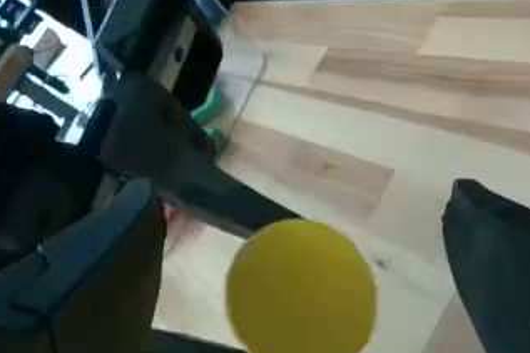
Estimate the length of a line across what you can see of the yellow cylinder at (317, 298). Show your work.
Physical span ≈ 2.8 cm
Opposite edges: (226, 298), (375, 298)
Span in the image = 375 − 226 = 149 px
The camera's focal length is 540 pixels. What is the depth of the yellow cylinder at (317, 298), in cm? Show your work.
Distance = focal length × physical span / span in the image = 540 × 2.8 / 149 = 10.1 cm
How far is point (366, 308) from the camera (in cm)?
10.1
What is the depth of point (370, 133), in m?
0.375
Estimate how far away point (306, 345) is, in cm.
9.8
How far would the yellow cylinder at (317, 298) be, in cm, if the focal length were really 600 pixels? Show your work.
Distance = focal length × physical span / span in the image = 600 × 2.8 / 149 = 11.3 cm
